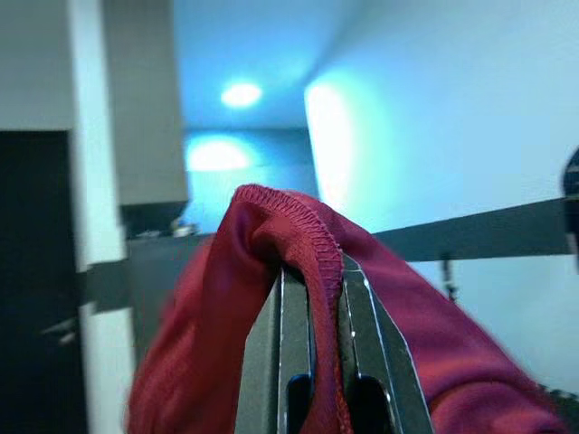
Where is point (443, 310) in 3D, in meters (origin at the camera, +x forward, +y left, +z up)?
(0.116, -0.049, -0.030)

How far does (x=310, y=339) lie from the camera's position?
71mm

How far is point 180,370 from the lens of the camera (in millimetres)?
117

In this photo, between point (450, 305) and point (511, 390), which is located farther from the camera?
point (450, 305)

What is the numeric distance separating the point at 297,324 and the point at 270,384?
0.013m

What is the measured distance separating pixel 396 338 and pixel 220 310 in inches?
2.14

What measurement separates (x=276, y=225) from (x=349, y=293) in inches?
1.00

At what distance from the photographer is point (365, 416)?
0.065 m

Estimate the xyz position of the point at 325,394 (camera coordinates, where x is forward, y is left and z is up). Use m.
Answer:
(0.068, -0.006, -0.033)

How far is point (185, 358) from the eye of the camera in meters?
0.116

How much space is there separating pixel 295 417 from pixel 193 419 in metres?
0.063

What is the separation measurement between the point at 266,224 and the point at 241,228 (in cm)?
1.2

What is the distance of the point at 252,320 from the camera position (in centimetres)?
10.3

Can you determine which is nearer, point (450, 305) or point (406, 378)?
point (406, 378)

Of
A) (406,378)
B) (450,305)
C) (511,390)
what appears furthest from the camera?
(450,305)

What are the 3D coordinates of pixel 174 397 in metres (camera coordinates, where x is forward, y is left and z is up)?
(0.116, 0.037, -0.057)

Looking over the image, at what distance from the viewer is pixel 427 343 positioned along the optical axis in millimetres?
103

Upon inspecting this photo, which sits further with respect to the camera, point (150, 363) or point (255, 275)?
point (150, 363)

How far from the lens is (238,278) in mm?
104

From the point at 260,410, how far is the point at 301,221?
42mm

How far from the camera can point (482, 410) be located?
8.8 centimetres

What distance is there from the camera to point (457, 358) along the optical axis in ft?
0.326

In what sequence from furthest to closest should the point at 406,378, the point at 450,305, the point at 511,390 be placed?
1. the point at 450,305
2. the point at 511,390
3. the point at 406,378
